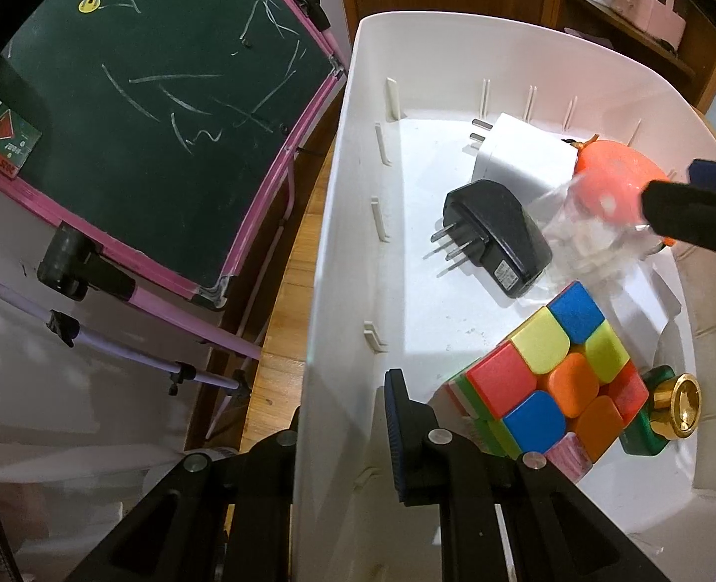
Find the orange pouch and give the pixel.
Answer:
(611,176)

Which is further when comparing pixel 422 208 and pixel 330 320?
pixel 422 208

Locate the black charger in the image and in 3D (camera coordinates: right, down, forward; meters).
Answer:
(497, 236), at (0.066, -0.026, 0.133)

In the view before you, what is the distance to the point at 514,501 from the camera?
5.8 centimetres

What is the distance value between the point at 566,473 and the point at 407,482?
0.052 m

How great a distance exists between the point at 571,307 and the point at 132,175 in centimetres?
35.6

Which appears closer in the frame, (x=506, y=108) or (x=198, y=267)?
(x=506, y=108)

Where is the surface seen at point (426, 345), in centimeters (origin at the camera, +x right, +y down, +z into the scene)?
(3.3, 2.6, 14.3)

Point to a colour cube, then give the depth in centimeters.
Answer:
(556, 381), 7.7 centimeters

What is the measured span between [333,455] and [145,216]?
30.1cm

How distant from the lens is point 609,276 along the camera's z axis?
0.121m

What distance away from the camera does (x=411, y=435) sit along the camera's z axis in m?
0.079

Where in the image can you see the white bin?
[353, 216]

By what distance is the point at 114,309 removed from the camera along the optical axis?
1.566ft

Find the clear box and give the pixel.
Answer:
(587, 236)

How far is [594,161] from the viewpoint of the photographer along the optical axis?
5.06 inches

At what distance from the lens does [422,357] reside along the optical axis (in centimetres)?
14.1

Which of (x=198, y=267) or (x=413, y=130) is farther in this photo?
(x=198, y=267)

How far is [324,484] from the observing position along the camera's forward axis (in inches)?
2.59

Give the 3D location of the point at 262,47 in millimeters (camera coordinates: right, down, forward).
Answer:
(-143, -365, 331)

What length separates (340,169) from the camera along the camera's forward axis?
8.2cm

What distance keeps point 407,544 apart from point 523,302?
0.439 ft
